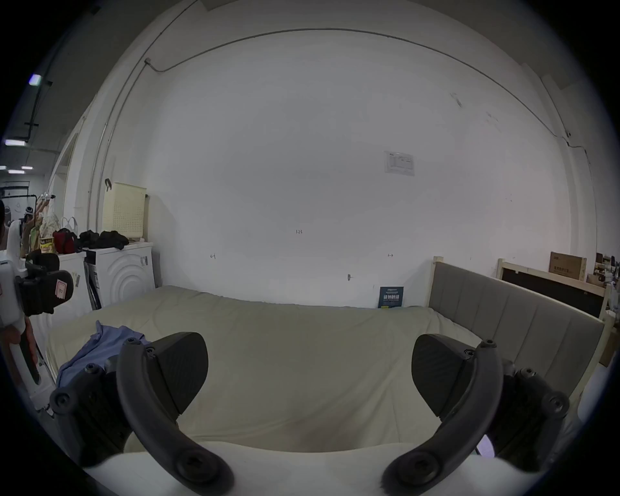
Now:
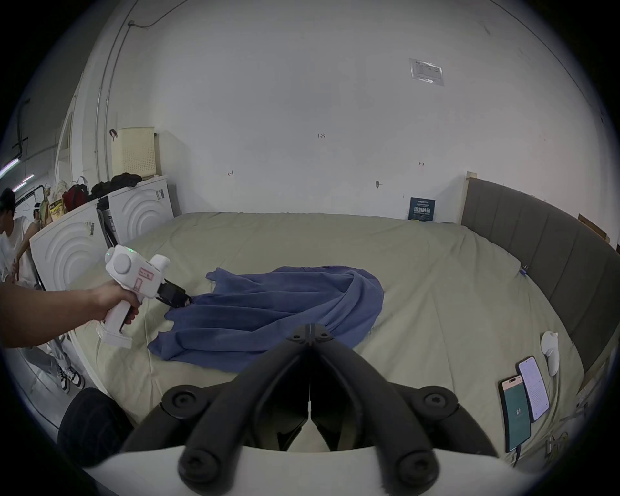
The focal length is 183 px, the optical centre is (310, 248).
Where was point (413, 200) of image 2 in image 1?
[382, 289]
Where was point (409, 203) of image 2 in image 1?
[379, 292]
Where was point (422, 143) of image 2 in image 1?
[391, 235]
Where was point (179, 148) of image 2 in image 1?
[166, 217]
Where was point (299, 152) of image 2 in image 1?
[278, 245]
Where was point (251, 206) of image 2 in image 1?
[230, 290]
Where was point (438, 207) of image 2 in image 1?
[406, 293]
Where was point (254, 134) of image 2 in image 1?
[237, 222]
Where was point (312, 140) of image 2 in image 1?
[290, 235]
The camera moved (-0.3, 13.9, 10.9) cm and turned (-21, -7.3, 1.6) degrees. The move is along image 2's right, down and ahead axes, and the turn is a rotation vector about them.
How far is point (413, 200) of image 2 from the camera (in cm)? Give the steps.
Same point in image 1: (382, 289)
Lens distortion: too large to triangulate
Depth by eye ≈ 101.0 cm
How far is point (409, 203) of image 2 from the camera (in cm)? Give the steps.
Same point in image 1: (379, 292)
Lens distortion: too large to triangulate
Depth by eye ≈ 102.7 cm
